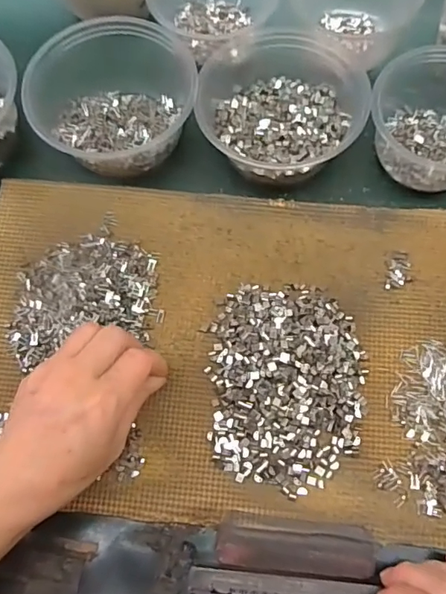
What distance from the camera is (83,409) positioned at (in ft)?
0.941

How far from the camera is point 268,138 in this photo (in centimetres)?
42.4

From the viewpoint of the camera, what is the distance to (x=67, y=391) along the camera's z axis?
0.954 ft

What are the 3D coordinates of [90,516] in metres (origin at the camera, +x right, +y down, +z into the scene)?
(-0.094, 0.157, 0.340)

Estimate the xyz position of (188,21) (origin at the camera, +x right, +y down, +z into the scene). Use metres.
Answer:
(-0.031, -0.256, 0.498)

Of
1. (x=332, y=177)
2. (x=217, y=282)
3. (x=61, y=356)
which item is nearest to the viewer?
(x=61, y=356)

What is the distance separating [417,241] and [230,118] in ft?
0.614

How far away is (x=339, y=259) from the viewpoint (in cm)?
40.9

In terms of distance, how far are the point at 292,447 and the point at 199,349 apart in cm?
10.1

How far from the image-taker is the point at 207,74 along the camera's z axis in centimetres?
41.6

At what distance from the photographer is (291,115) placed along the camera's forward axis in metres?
0.436

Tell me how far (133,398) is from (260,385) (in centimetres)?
9.4

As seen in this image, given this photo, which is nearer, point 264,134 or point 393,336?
point 393,336

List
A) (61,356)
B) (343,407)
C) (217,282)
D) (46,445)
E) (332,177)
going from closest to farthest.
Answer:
(46,445) < (61,356) < (343,407) < (217,282) < (332,177)

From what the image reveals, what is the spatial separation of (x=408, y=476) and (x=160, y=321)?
21.6 centimetres

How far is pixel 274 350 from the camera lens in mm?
361

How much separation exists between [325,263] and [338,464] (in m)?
0.160

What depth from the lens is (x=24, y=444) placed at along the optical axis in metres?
0.285

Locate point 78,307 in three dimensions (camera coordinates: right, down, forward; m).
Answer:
(-0.109, 0.009, 0.379)

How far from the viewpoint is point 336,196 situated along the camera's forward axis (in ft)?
1.448

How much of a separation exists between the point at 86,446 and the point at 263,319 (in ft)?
0.521

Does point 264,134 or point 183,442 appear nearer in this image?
point 183,442

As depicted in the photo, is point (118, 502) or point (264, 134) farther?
point (264, 134)
